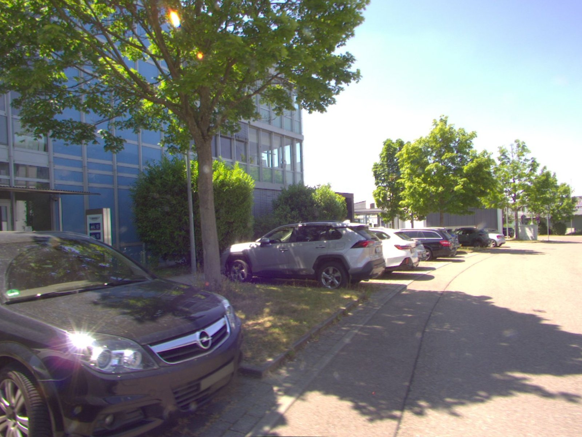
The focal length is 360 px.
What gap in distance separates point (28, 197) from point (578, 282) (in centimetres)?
1818

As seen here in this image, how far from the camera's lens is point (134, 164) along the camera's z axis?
14962 mm

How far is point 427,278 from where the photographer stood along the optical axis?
10920 millimetres

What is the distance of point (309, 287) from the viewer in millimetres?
8624

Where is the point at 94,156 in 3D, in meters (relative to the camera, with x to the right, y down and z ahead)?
(-7.46, -2.27, 13.47)

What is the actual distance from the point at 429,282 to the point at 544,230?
5741cm

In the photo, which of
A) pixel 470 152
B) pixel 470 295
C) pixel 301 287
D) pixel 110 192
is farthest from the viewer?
pixel 470 152

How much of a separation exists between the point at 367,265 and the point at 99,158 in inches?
435

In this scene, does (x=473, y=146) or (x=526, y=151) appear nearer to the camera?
(x=473, y=146)

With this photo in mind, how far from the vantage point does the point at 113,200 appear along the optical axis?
553 inches

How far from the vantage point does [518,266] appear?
50.2 feet

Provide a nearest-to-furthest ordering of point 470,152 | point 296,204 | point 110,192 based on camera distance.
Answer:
point 110,192
point 296,204
point 470,152

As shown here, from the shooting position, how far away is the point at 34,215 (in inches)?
487

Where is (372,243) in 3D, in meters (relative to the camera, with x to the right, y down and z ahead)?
(1.93, 0.58, 8.47)

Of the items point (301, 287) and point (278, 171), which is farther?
point (278, 171)

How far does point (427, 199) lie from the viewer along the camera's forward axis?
79.4 ft

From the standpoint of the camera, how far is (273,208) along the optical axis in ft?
68.9

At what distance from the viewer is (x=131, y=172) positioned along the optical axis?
1482 cm

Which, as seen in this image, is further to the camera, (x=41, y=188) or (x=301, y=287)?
(x=41, y=188)

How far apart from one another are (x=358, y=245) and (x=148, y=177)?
853 cm

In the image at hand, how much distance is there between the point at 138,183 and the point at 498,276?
1295 centimetres

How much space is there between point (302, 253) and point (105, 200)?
907cm

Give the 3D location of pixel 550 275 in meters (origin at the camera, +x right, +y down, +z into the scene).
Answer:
(8.85, 1.86, 12.28)
